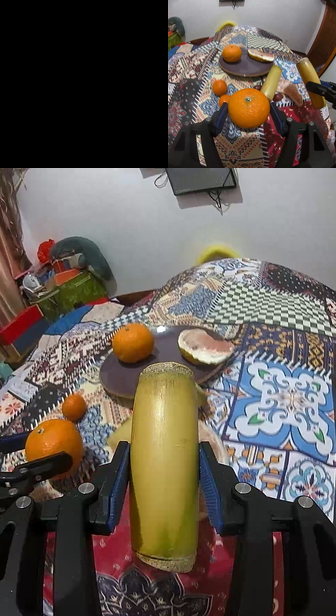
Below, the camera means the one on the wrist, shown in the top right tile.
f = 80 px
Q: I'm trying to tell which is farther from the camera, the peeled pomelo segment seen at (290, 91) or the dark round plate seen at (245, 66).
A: dark round plate
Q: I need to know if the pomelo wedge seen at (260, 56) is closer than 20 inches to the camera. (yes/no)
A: yes
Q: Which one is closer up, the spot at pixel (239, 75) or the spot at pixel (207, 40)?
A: spot at pixel (239, 75)
